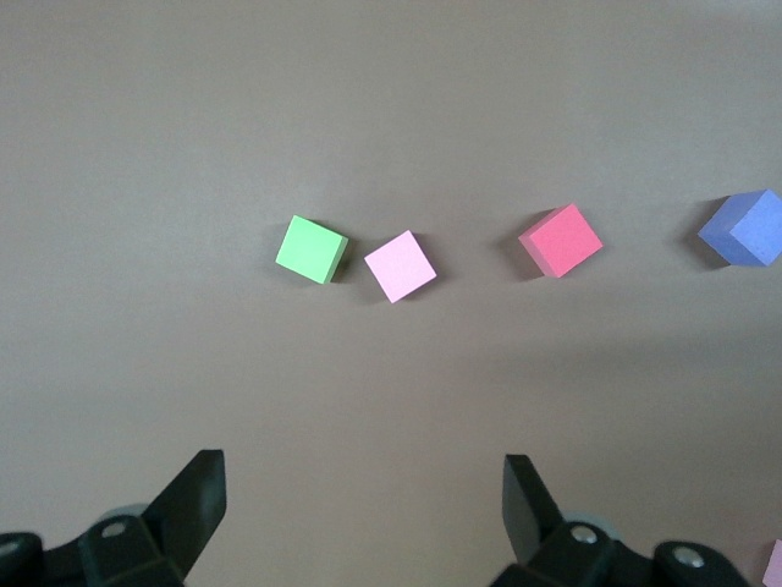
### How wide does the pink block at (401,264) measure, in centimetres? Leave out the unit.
5.9

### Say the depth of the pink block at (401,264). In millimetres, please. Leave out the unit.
533

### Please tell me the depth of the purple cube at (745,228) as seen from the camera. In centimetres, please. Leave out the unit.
51.7

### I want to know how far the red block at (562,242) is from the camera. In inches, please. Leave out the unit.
20.8

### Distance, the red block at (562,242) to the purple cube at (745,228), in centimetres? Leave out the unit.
20.1

